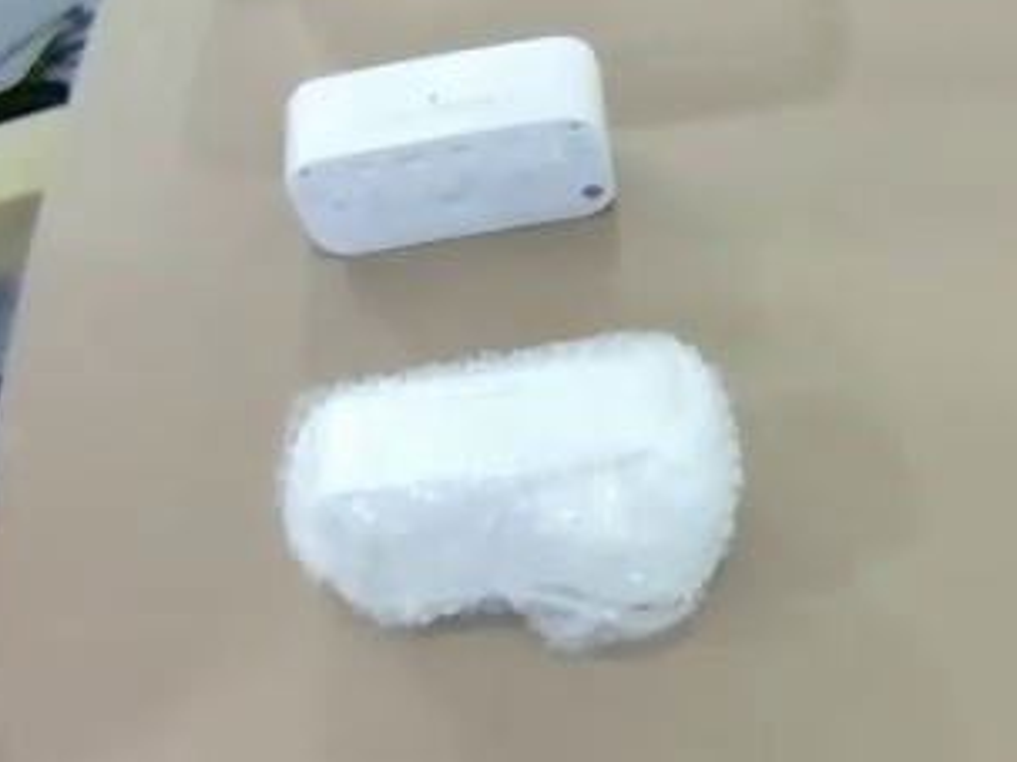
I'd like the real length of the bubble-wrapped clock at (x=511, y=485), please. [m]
0.155 m
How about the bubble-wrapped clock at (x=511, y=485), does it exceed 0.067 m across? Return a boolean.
true
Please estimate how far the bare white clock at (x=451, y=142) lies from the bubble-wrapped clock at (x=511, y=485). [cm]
16.6 cm
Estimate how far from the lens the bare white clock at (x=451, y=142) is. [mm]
469 mm
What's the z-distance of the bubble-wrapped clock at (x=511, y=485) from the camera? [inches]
15.3 in
